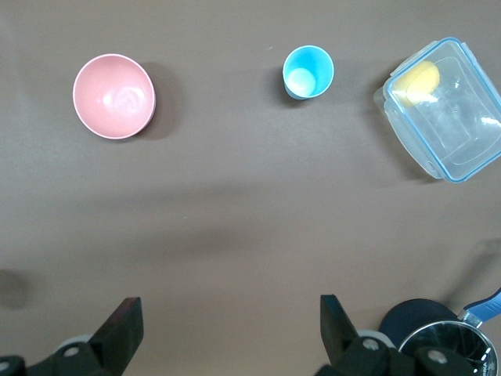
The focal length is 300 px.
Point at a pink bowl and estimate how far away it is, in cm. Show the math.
Pixel: (113, 93)
Edge pixels: (85, 125), (142, 68)
Size in pixels = √((142 − 85)² + (125 − 68)²) = 81 px
Actual size ≈ 13.3 cm
Distance from the camera = focal length × actual size ÷ size in pixels = 300 × 13.3 ÷ 81 = 49.3 cm
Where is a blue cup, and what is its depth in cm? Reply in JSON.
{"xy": [308, 66], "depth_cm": 50.9}
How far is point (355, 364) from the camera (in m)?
0.09
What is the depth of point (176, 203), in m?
0.56
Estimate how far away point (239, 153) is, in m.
0.55
